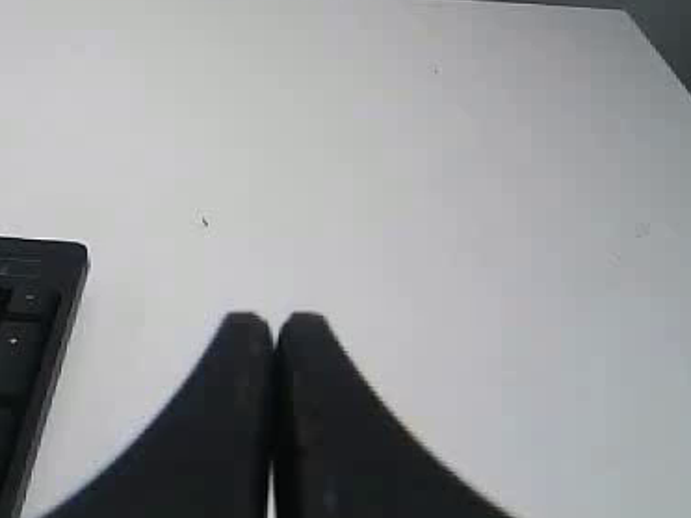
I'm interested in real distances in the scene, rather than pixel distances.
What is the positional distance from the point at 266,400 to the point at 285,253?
1.069 ft

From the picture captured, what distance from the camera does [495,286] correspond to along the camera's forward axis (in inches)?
16.66

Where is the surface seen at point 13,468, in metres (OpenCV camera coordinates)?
(-0.105, 0.066, 0.290)

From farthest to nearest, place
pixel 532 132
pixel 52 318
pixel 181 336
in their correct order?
pixel 532 132
pixel 181 336
pixel 52 318

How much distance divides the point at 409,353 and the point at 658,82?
1.037 ft

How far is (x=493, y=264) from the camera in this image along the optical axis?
0.43 metres

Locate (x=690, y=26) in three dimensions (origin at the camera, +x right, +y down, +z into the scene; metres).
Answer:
(0.338, -0.230, 0.925)

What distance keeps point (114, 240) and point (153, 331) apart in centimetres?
6.1

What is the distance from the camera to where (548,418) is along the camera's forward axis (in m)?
0.37

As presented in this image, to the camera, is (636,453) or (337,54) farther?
(337,54)

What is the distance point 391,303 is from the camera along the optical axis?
404mm

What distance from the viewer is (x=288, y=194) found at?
457 mm

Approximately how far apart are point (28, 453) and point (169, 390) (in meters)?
0.07

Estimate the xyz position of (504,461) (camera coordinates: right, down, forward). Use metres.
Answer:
(0.057, 0.072, 0.348)

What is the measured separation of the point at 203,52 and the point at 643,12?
0.53m

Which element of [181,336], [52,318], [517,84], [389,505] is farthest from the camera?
[517,84]

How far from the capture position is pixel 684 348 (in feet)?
1.34

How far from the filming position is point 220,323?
38.1cm

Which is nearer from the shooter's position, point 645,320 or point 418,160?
point 645,320

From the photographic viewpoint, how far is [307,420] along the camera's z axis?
90 millimetres

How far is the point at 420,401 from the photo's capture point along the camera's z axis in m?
0.36

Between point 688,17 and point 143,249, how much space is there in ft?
2.30
